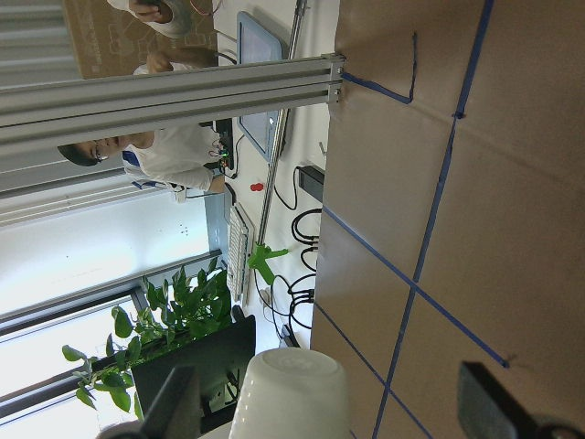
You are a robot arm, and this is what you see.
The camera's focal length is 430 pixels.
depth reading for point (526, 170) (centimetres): 41.6
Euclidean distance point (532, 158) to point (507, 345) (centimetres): 22.1
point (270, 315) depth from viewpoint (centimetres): 137.0
